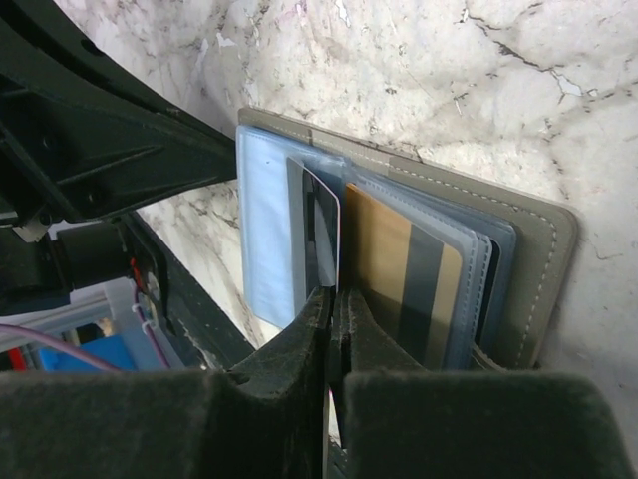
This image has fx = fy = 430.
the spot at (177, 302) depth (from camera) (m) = 0.402
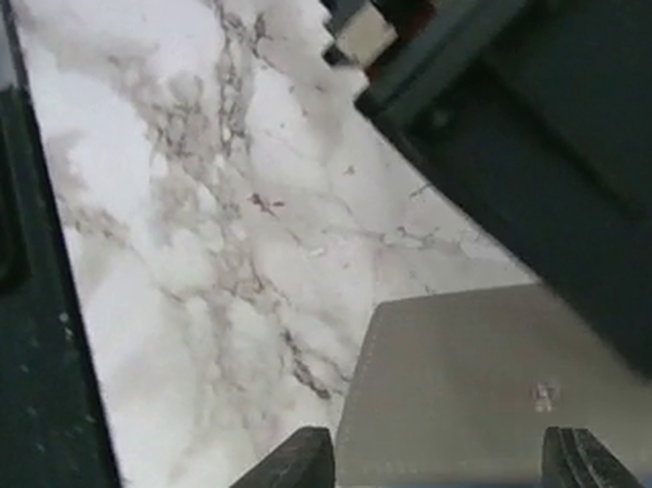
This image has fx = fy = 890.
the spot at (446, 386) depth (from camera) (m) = 0.216
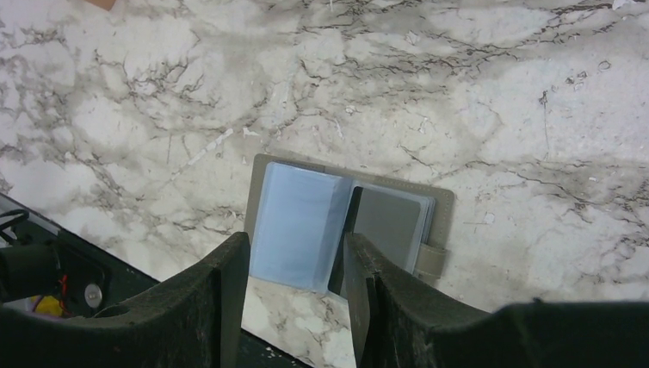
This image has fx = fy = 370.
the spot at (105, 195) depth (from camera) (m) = 0.420
